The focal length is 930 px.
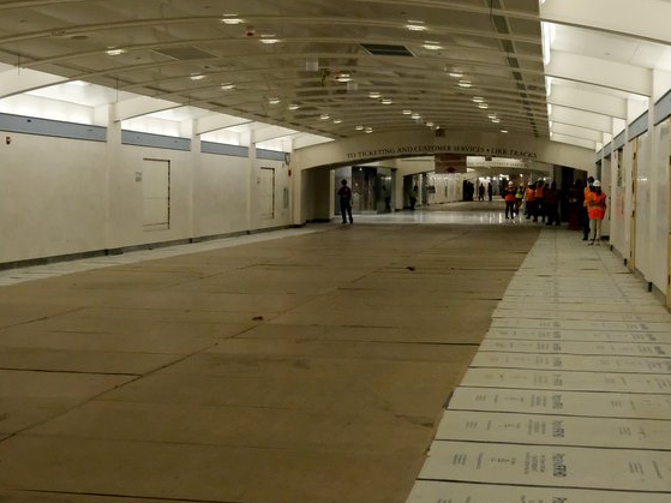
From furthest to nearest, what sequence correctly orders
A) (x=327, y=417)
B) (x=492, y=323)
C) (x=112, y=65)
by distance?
(x=112, y=65) > (x=492, y=323) > (x=327, y=417)

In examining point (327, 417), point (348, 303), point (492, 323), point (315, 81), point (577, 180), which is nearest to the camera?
point (327, 417)

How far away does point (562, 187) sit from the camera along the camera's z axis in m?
43.6

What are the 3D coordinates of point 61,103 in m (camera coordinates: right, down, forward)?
(-6.20, -3.35, 20.87)

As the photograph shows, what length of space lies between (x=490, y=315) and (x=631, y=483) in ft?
22.5

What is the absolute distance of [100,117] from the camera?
22439mm

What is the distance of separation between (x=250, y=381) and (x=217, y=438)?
1.82 metres

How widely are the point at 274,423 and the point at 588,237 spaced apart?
2526cm

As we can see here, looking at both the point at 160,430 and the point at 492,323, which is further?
the point at 492,323

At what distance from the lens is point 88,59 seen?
54.7ft

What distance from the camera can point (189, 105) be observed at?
75.9 feet

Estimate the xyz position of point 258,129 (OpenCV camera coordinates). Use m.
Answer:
(-2.76, -4.39, 33.31)

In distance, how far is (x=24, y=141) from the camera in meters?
19.2

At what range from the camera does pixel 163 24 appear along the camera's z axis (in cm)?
1323

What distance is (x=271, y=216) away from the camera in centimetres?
3641

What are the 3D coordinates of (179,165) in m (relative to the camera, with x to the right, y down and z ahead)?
(-4.60, -2.55, 27.26)

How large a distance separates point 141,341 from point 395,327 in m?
2.97

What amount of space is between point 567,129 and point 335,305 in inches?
821

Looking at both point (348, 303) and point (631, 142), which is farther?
point (631, 142)

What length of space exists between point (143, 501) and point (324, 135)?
33018 mm

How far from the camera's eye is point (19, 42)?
14539 mm

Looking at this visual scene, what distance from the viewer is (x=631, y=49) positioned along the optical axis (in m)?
14.0

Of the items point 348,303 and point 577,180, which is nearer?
point 348,303
